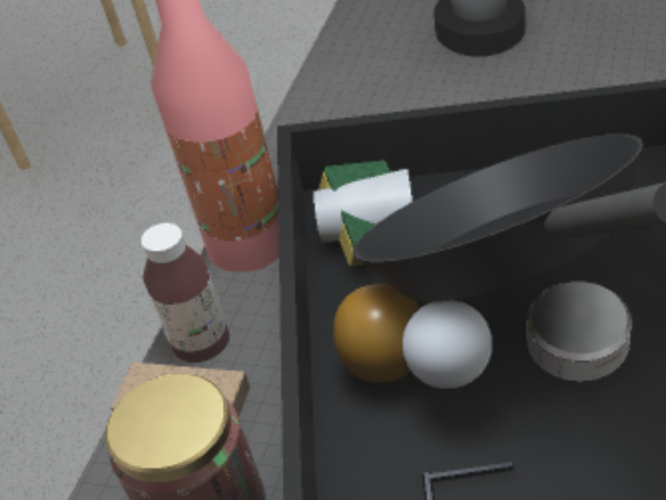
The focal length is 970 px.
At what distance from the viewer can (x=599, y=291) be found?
0.774m

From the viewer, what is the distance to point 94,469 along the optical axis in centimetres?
77.5

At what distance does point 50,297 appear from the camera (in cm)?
217.4

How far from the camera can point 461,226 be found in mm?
844

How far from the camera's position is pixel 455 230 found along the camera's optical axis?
0.843 meters

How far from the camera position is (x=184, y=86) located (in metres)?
0.771

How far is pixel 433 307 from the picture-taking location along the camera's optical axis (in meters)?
0.706

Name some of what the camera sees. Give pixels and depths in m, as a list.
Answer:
- bottle (210, 118): 0.785 m
- hex key (457, 475): 0.707 m
- pan (511, 204): 0.843 m

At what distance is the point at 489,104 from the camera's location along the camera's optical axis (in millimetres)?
912

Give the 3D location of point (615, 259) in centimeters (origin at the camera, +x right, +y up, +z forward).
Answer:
(25.4, -0.8, 84.3)
